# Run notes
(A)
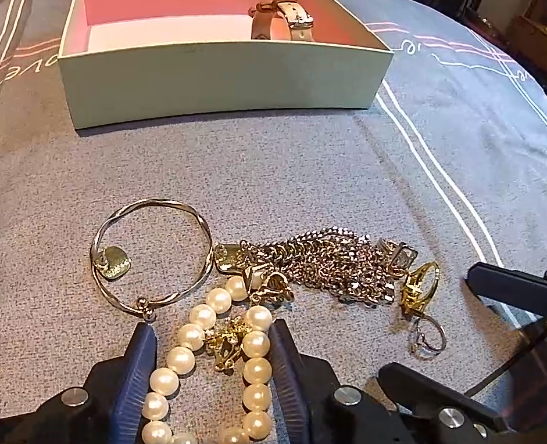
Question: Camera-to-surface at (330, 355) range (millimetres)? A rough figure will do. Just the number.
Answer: 132

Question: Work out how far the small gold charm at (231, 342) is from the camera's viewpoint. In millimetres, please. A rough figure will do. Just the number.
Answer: 124

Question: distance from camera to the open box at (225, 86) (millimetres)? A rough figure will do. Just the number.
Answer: 190

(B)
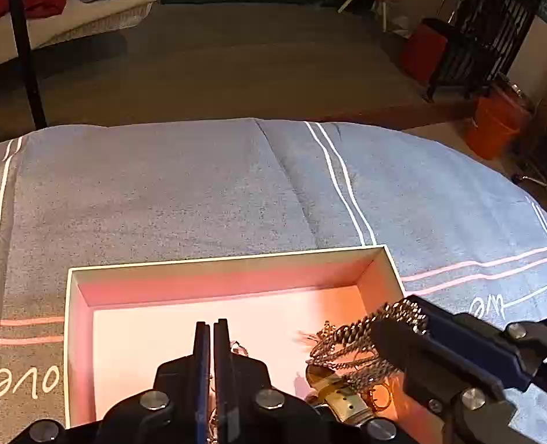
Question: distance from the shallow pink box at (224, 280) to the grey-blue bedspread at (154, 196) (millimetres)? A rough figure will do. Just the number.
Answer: 104

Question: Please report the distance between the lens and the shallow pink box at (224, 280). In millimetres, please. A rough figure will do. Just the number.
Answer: 216

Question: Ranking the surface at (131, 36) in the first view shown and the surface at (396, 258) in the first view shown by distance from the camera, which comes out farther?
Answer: surface at (131, 36) in the first view shown

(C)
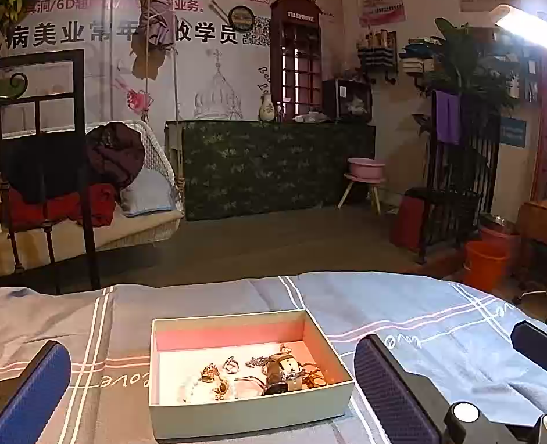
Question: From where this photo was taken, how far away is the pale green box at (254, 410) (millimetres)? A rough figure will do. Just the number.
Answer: 296

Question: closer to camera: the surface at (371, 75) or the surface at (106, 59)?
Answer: surface at (106, 59)

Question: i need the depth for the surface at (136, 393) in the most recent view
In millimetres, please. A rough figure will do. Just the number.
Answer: 341

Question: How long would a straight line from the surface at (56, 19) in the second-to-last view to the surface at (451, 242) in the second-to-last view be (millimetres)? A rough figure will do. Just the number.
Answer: 1243

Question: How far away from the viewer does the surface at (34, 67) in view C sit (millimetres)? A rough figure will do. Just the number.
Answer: 2006

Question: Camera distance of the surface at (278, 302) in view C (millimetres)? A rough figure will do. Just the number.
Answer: 557

